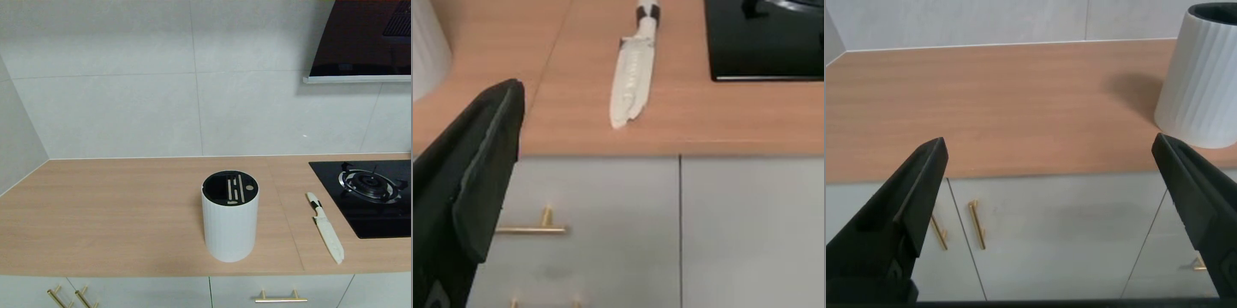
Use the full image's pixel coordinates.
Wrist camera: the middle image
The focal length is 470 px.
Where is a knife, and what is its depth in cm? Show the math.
Position in the image: (632, 76)
Edge pixels: (618, 57), (653, 63)
Size in the image = sqrt((653 - 618)^2 + (63 - 57)^2) = 36 px
True size: about 4.2 cm
Distance = focal length * true size / size in the image = 470 * 4.2 / 36 = 54.8 cm
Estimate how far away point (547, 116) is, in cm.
48.3
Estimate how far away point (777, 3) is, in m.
0.650
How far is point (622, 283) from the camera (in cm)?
72.8
